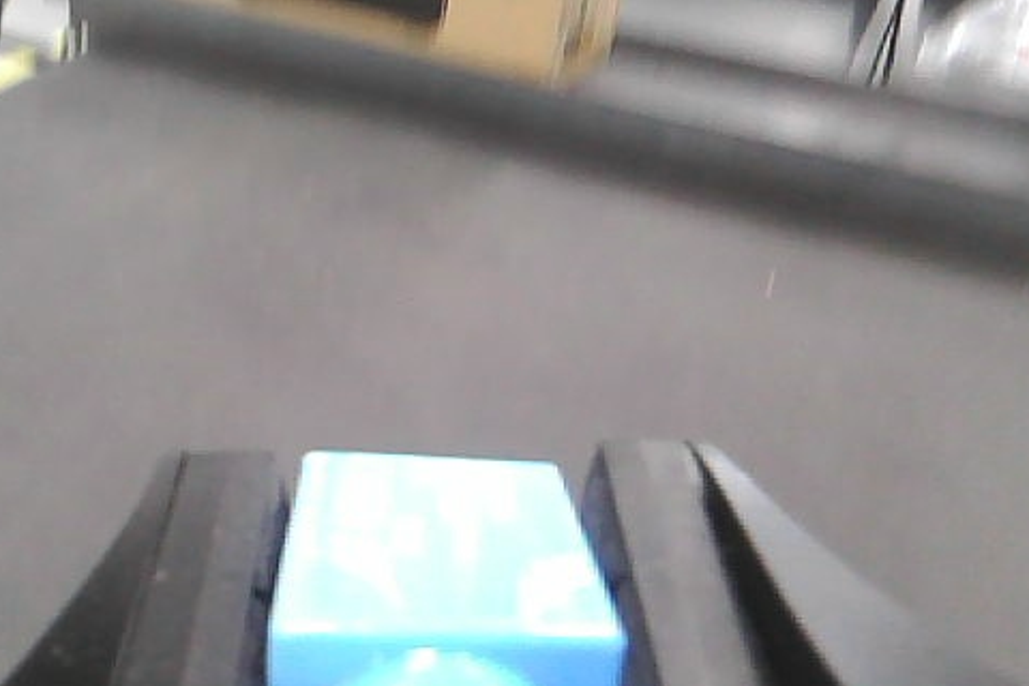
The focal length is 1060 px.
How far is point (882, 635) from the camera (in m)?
0.079
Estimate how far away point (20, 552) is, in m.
0.587
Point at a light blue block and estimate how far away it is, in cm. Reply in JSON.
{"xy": [442, 562], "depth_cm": 9.2}
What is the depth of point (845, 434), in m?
0.725
